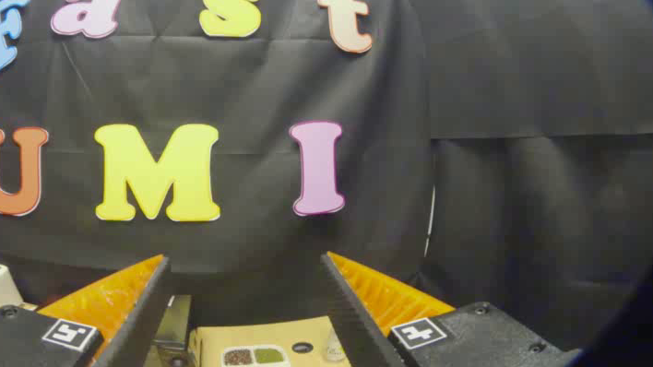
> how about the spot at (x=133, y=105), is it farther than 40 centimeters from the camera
Yes.
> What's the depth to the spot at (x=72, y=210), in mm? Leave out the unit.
604
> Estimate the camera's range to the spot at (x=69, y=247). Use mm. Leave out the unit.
599
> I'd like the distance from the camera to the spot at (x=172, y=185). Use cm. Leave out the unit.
73.2
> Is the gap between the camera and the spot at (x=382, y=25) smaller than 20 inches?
No.
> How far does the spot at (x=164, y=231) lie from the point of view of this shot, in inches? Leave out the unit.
28.7
